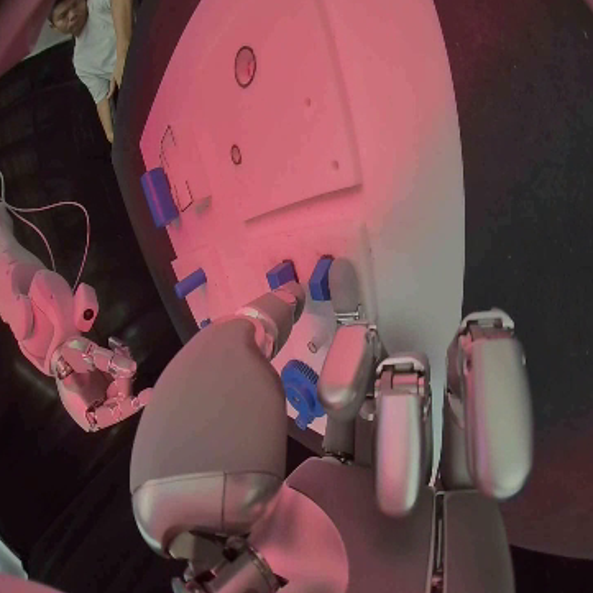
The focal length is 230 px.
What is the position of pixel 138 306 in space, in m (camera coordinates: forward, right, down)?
(1.081, -0.878, 0.018)

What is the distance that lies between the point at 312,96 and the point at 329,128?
1.8cm

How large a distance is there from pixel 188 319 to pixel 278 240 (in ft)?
1.311

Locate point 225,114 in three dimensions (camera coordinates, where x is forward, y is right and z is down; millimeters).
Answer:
(147, -54, -111)

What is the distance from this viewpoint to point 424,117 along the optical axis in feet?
0.255

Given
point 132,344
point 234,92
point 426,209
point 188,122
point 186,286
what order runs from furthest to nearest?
point 132,344, point 186,286, point 188,122, point 234,92, point 426,209

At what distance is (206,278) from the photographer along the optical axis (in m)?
0.266

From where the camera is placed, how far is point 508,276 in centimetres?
7.7

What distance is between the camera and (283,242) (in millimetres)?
160

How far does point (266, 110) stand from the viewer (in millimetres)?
124

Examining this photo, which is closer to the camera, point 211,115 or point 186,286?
point 211,115

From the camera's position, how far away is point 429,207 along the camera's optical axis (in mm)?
93

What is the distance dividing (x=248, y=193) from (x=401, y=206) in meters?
0.109

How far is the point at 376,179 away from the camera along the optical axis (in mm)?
105

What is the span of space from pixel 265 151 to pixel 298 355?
15.2 cm

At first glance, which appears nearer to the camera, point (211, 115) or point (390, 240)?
point (390, 240)

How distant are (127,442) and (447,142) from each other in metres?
1.390

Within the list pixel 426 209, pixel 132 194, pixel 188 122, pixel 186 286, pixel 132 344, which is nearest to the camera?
pixel 426 209

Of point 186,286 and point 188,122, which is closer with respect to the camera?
point 188,122

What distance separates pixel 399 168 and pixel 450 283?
0.054 m

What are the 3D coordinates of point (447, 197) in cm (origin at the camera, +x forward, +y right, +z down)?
(8.5, 6.8, -3.9)

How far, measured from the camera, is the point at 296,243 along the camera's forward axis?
0.152m

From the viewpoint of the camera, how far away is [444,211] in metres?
0.089
